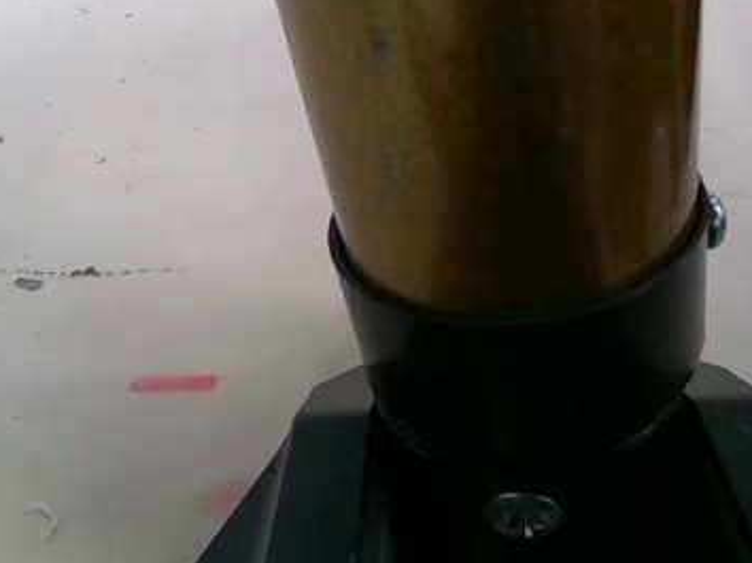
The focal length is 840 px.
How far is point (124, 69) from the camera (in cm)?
16.0
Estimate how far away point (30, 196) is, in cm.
13.5
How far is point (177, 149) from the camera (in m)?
0.142
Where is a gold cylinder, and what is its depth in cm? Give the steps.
Pixel: (523, 86)
Endpoints: (292, 52), (695, 52)
Size in pixels = 695 - 292 = 403 px
Actual size: about 2.7 cm
Depth = focal length * actual size / size in pixels = 840 * 2.7 / 403 = 5.6 cm
